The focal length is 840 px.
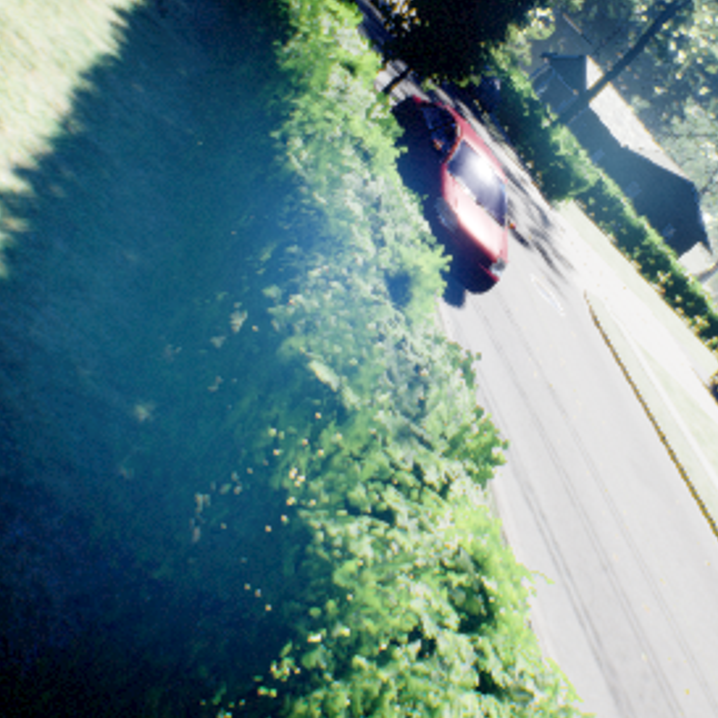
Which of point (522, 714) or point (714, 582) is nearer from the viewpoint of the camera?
point (522, 714)

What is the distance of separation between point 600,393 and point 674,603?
597 centimetres

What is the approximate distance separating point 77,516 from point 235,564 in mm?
1131

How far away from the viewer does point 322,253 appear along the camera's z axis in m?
4.71

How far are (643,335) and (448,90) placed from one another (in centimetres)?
1238

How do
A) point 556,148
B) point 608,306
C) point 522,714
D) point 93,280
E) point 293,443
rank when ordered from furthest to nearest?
1. point 556,148
2. point 608,306
3. point 93,280
4. point 293,443
5. point 522,714

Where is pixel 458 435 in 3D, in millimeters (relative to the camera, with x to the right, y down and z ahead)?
(480, 330, 3985)

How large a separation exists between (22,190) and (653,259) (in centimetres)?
5131

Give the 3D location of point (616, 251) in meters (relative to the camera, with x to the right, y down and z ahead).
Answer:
(15.41, -6.41, 48.27)

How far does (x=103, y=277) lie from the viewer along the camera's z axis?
621 centimetres

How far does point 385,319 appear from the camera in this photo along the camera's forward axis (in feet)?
15.3

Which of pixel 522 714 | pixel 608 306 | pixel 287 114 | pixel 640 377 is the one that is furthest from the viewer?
pixel 608 306

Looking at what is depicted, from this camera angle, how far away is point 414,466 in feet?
13.4

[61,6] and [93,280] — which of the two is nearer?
[93,280]

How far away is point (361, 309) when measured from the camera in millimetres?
4407

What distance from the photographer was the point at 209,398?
418cm

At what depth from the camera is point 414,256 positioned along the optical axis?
18.2 ft

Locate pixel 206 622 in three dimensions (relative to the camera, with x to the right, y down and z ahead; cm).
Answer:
(-52, 92, 347)

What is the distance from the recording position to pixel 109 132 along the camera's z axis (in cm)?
762

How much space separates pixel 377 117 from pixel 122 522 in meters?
4.37

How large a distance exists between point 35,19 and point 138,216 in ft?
8.04

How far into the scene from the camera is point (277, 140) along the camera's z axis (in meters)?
6.43

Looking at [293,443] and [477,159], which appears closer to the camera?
[293,443]
